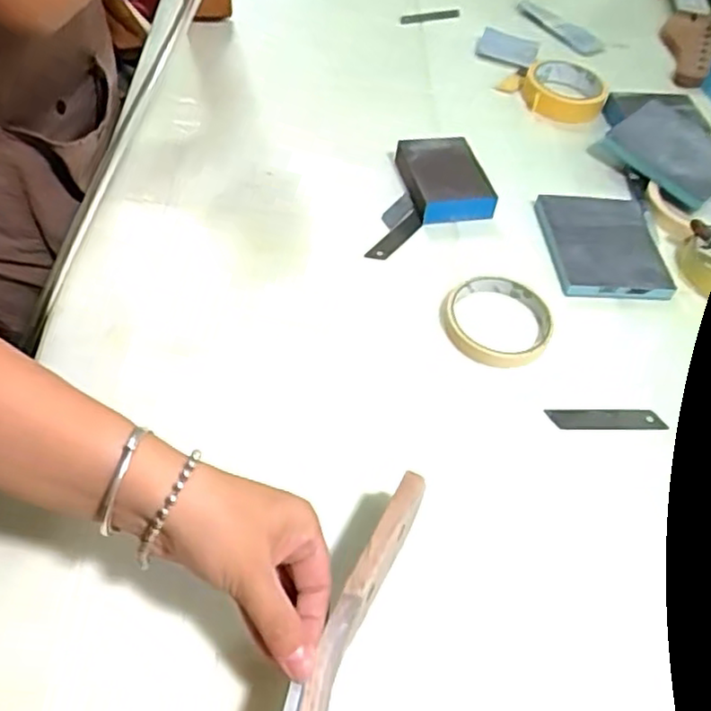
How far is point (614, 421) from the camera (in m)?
0.504
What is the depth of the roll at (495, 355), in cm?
54.2
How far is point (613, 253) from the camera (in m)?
0.598
